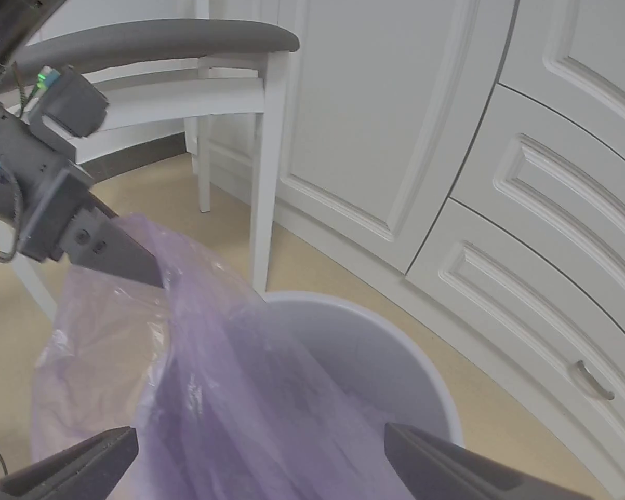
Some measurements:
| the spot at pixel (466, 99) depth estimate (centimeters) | 35 |
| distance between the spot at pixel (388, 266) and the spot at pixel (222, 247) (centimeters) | 38 |
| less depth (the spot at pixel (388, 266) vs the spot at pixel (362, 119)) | spot at pixel (362, 119) |
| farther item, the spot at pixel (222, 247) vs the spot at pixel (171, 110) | spot at pixel (222, 247) |
